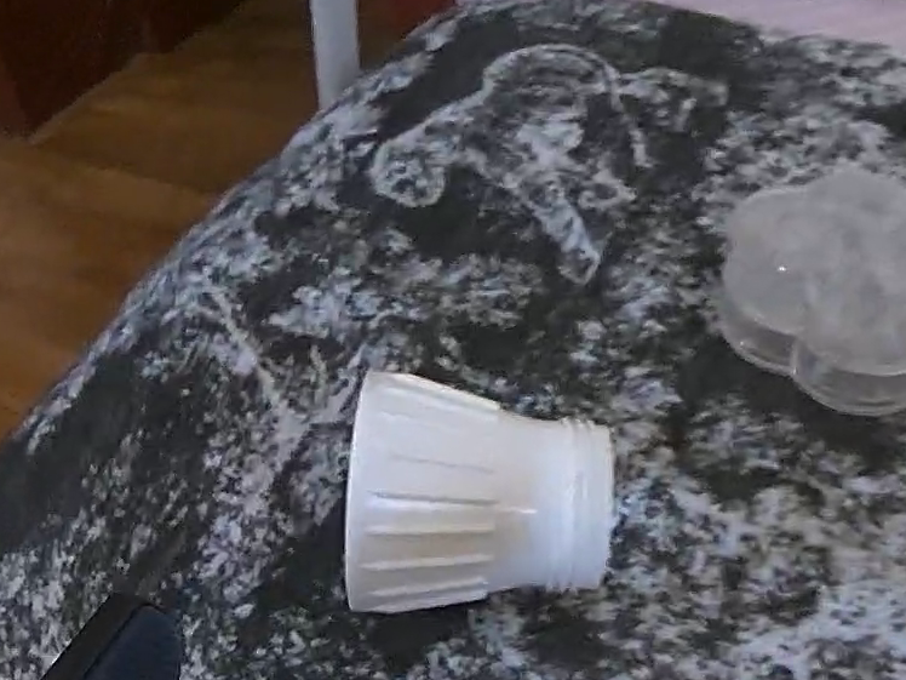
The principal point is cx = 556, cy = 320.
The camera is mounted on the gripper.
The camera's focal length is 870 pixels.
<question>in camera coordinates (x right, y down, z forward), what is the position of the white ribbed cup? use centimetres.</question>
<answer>(-1.8, 3.6, 18.5)</answer>
